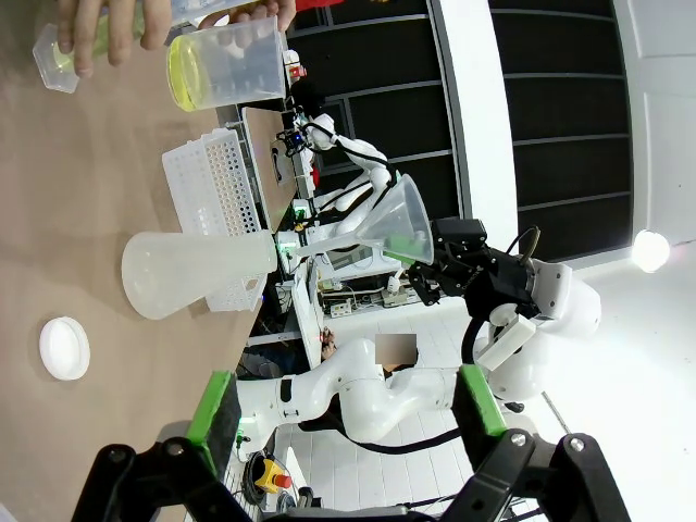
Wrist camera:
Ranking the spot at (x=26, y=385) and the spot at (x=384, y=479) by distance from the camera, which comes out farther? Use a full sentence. As for the spot at (x=26, y=385) and the spot at (x=384, y=479), the farther away is the spot at (x=384, y=479).
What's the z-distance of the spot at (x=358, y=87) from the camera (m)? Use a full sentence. The spot at (x=358, y=87) appears at a camera distance of 4.15 m.
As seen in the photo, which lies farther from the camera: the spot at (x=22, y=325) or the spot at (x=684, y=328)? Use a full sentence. Of the spot at (x=22, y=325) and the spot at (x=684, y=328), the one farther from the camera is the spot at (x=684, y=328).
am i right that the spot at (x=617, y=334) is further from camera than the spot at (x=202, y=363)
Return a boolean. true
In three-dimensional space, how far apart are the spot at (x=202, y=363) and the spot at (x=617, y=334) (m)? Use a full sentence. The distance of the spot at (x=202, y=363) from the spot at (x=617, y=334) is about 4.45 m.
